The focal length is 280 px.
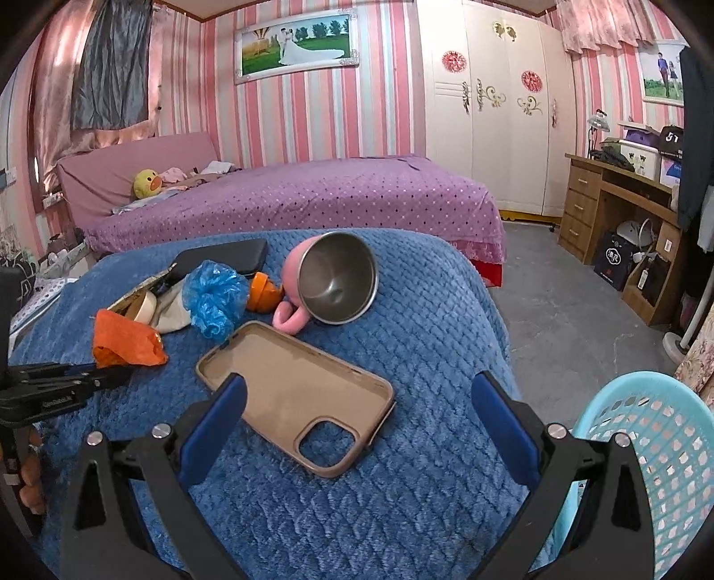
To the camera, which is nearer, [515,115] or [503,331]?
[503,331]

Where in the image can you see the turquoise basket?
[661,451]

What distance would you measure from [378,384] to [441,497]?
84 millimetres

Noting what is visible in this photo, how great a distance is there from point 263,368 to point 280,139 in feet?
9.736

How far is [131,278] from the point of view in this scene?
342mm

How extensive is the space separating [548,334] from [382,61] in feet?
9.166

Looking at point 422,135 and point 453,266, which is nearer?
point 453,266

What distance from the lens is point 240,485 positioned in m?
0.117

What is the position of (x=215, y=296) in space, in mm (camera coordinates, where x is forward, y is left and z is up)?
(218, 124, -3)

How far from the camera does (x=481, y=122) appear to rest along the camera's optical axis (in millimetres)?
1818

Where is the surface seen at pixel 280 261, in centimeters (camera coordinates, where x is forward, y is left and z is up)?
(34.6, 10.0, 4.1)

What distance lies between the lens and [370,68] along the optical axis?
2.085 metres

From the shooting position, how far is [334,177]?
1055mm

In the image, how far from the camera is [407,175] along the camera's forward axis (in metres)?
1.079

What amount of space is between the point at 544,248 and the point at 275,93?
114.68 inches

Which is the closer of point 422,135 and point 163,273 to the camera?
point 163,273

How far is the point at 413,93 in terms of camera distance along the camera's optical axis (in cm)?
221.2

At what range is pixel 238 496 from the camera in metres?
0.111
